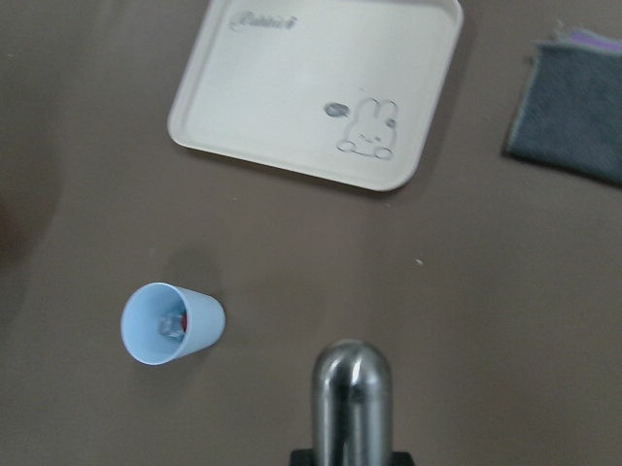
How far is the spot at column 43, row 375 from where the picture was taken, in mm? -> 560 millimeters.
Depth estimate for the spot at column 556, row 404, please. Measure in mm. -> 378 millimeters.
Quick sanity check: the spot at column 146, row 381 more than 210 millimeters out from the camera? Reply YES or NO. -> YES.
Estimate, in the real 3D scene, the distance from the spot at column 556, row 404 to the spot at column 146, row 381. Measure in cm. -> 41.7 centimeters.
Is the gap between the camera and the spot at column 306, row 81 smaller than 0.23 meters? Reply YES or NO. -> NO.
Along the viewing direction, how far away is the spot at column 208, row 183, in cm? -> 52.9 centimeters.
